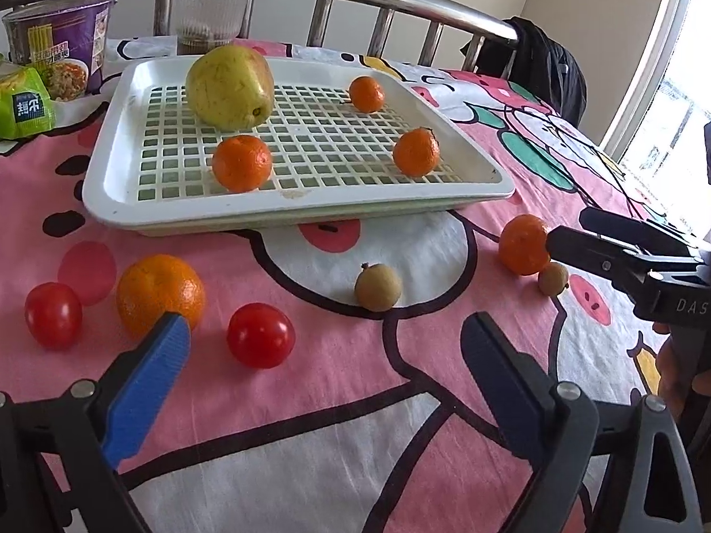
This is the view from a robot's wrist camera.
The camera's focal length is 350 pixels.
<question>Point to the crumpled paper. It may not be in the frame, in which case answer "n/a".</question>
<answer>n/a</answer>
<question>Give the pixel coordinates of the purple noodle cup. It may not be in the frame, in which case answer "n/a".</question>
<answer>(x=60, y=44)</answer>
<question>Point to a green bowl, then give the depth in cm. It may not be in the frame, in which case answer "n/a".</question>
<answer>n/a</answer>
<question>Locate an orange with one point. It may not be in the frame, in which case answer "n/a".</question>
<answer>(x=159, y=295)</answer>
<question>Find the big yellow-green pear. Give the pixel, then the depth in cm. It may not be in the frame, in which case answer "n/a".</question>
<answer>(x=228, y=95), 23.9 centimetres</answer>
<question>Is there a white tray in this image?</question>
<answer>Yes</answer>
